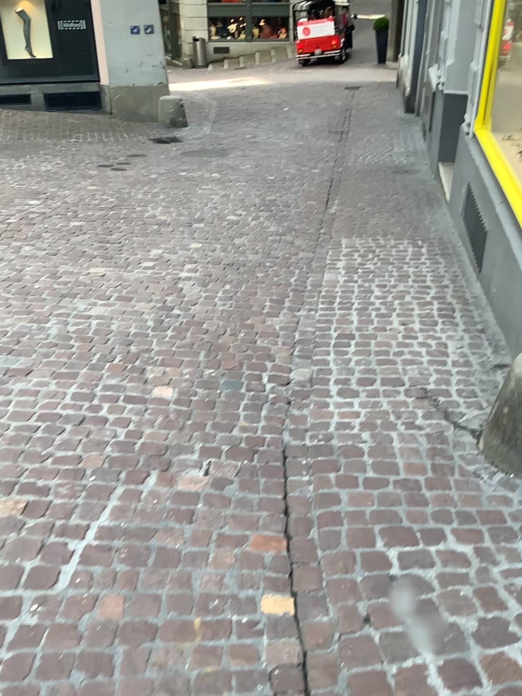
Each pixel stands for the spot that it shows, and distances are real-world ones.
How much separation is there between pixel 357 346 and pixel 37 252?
263cm

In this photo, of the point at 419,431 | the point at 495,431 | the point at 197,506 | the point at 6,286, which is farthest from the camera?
the point at 6,286

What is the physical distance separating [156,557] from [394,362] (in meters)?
1.69

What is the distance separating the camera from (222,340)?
362 cm

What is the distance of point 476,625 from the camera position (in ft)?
6.04

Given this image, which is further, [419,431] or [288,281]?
[288,281]

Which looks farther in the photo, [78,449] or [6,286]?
[6,286]

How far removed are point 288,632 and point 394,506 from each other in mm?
654

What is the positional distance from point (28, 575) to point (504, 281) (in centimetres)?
268

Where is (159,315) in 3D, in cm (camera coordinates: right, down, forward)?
(-59, -19, 392)

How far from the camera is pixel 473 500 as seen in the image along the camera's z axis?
7.64ft

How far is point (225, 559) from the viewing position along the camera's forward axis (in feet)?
6.92

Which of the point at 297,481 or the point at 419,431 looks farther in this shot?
the point at 419,431

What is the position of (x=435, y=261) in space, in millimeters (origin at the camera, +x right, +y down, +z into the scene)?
(1240, -609, 4701)

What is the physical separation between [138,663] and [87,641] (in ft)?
0.52

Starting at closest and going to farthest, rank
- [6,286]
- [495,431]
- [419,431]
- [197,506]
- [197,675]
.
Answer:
[197,675] → [197,506] → [495,431] → [419,431] → [6,286]

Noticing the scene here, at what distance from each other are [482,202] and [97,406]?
2.94 meters

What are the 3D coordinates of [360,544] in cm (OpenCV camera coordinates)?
(32, 63, 217)

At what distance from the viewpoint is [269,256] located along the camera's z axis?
16.1 ft

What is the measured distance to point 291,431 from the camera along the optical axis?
9.22ft

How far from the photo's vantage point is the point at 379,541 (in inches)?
85.6

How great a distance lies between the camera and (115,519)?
2.27m

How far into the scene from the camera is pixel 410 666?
1.74m
